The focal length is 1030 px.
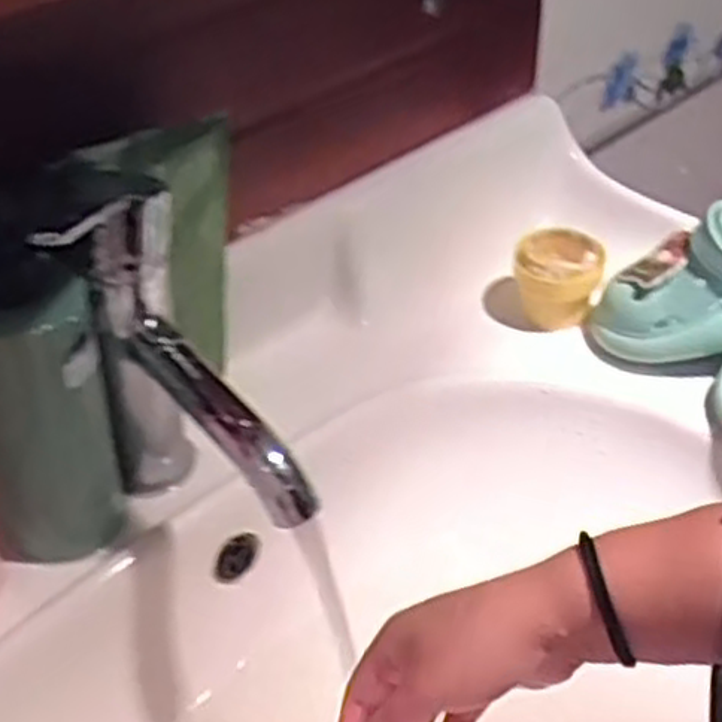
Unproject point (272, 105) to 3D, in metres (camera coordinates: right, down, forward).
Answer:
(-0.061, -0.176, 0.729)

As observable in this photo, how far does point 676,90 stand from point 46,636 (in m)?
0.819

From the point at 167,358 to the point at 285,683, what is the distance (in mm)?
230

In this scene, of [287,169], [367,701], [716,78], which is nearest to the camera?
[367,701]

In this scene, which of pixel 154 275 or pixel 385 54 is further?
pixel 385 54

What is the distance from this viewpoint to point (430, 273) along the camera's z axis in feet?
2.366

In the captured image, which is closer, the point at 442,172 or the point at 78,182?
the point at 78,182

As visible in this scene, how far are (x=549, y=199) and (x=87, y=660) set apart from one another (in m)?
0.461

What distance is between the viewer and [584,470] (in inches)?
26.54

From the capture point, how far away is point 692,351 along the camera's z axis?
669 millimetres

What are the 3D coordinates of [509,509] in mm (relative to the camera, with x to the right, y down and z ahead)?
(98, 97, 669)

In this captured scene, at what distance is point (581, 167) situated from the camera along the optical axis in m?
0.789

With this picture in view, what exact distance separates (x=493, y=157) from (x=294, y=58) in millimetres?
158

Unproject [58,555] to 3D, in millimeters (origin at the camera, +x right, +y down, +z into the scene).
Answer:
(-156, 101, 535)

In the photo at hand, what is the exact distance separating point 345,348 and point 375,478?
85 millimetres

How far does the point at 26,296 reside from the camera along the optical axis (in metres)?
0.450

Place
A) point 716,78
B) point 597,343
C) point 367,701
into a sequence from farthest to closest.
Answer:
point 716,78 → point 597,343 → point 367,701

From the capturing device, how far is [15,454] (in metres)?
0.490

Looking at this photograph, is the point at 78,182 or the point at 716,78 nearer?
the point at 78,182

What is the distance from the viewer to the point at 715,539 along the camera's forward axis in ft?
1.301

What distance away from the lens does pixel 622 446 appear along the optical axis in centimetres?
67.0

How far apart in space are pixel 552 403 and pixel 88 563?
31.1 cm

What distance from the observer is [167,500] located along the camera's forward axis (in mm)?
569
